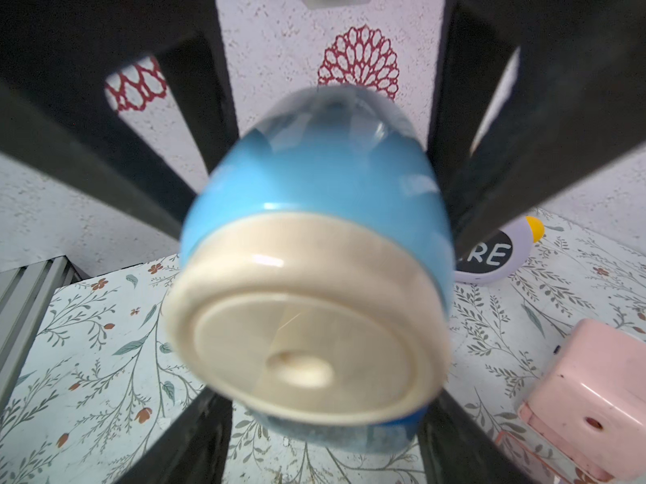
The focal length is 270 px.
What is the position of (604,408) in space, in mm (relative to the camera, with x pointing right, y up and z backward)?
(157, -87, -152)

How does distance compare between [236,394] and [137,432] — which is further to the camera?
[137,432]

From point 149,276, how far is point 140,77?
23.2 centimetres

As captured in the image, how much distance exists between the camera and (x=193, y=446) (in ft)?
0.252

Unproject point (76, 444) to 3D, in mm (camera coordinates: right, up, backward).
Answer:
(-188, -144, -210)

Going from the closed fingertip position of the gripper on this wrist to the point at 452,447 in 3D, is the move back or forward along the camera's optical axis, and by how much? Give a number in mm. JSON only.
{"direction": "back", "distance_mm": 20}

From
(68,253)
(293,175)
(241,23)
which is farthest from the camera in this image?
(68,253)

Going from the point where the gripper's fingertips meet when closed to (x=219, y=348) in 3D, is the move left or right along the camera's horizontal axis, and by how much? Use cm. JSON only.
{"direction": "left", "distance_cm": 1.8}

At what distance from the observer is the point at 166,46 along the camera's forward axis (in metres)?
0.053

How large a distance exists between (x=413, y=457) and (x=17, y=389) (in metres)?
0.341

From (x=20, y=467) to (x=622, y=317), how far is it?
1.801 ft

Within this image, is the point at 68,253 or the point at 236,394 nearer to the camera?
the point at 236,394

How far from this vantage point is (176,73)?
0.067 meters

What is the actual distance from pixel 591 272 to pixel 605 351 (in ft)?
0.760

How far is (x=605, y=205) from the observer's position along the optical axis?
0.415 meters

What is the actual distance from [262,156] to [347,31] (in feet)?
1.550

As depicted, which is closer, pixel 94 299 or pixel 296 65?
pixel 94 299

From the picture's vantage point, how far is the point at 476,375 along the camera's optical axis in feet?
0.798

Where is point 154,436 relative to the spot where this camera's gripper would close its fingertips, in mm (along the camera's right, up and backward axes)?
(-132, -92, -116)

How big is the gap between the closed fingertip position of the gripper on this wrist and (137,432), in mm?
210

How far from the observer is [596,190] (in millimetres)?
420

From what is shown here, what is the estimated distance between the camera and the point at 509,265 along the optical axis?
0.295m

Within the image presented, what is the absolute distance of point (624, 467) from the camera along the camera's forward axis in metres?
0.154

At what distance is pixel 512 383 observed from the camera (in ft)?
0.777

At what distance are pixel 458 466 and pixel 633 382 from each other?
164mm

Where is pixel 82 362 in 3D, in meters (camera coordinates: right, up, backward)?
(-0.230, -0.108, -0.261)

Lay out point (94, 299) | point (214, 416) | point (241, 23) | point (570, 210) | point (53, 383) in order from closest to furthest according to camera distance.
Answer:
point (214, 416)
point (53, 383)
point (94, 299)
point (241, 23)
point (570, 210)
